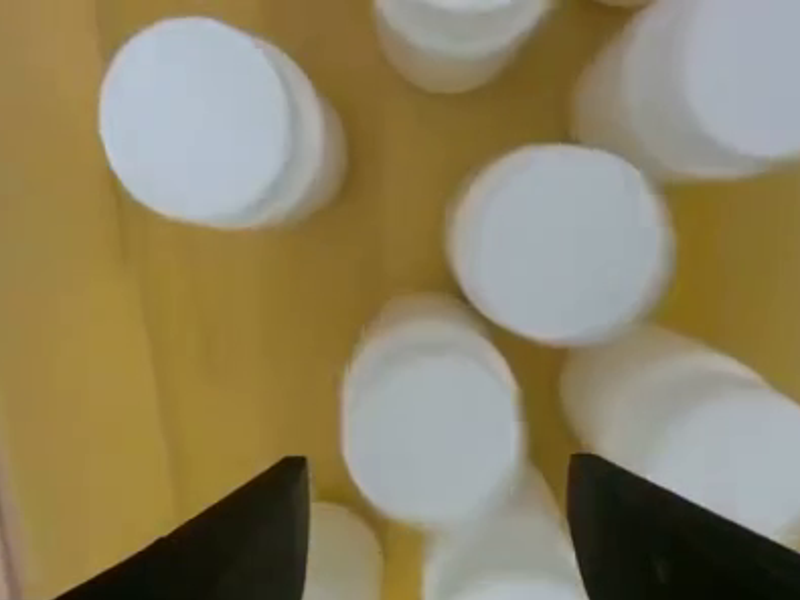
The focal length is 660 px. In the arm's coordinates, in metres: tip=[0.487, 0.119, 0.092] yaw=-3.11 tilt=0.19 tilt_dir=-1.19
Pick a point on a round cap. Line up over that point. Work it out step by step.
Round cap: pixel (199, 144)
Going straight down, the gripper lands at: (444, 454)
Error right in the image: about -0.045 m
Error up in the image: about 0.058 m
Image right, in the arm's axes = (cos(yaw), sin(yaw)) = (cos(-3.11), sin(-3.11)) = (-1.000, -0.032)
Image up, in the arm's axes = (-sin(yaw), cos(yaw)) = (0.032, -1.000)
Move = error right * image right + error up * image up = -0.045 * (-1.000, -0.032) + 0.058 * (0.032, -1.000) = (0.047, -0.057) m
Goal = tip + move = (0.487, 0.119) + (0.047, -0.057) = (0.534, 0.062) m
Length of the move = sqrt(0.047^2 + (-0.057)^2) = 0.074 m
Lined up before moving (within 0.02 m)? 0.074 >= 0.02, so no
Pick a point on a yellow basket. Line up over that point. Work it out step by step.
Yellow basket: pixel (167, 333)
Going straight down, the gripper lands at: (444, 454)
Error right in the image: about -0.084 m
Error up in the image: about 0.017 m
Image right, in the arm's axes = (cos(yaw), sin(yaw)) = (cos(-3.11), sin(-3.11)) = (-1.000, -0.032)
Image up, in the arm's axes = (-sin(yaw), cos(yaw)) = (0.032, -1.000)
Move = error right * image right + error up * image up = -0.084 * (-1.000, -0.032) + 0.017 * (0.032, -1.000) = (0.085, -0.014) m
Goal = tip + move = (0.487, 0.119) + (0.085, -0.014) = (0.572, 0.105) m
Length of the move = sqrt(0.085^2 + (-0.014)^2) = 0.086 m
Lined up before moving (within 0.02 m)? 0.086 >= 0.02, so no
